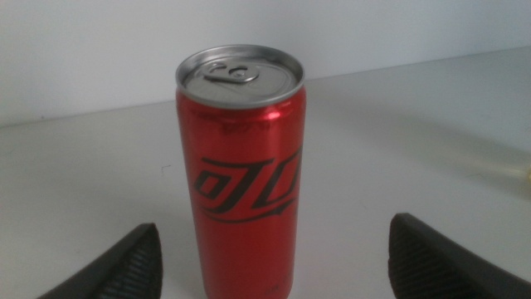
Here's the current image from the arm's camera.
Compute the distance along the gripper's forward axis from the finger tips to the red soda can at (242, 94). 52 mm ahead.
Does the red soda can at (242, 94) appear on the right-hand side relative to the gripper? No.
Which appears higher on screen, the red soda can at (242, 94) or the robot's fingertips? The red soda can at (242, 94) is higher in the photo.
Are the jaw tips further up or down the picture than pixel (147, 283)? The jaw tips are further up in the picture.
